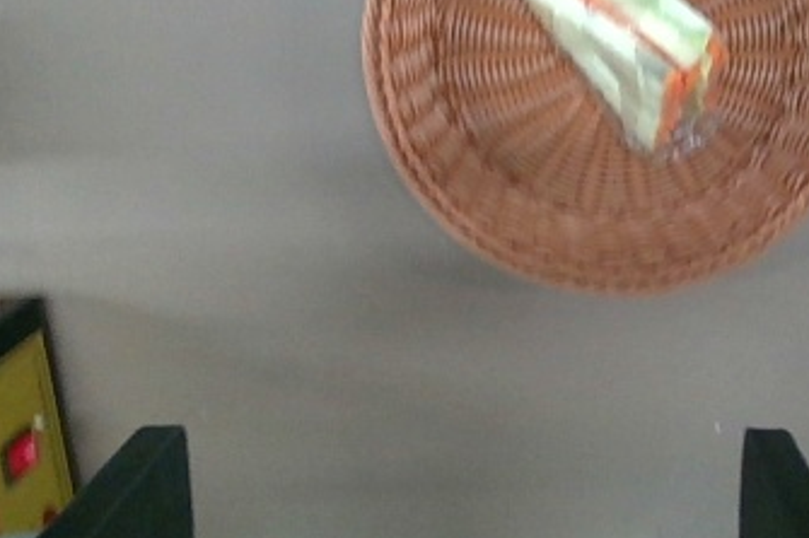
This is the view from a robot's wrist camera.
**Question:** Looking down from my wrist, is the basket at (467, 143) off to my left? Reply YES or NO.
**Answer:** YES.

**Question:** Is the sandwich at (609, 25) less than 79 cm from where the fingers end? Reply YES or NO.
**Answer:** YES.

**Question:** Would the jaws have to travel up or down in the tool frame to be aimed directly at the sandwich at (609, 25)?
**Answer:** Up.

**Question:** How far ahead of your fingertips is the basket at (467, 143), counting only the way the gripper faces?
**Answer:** 41.6 cm.

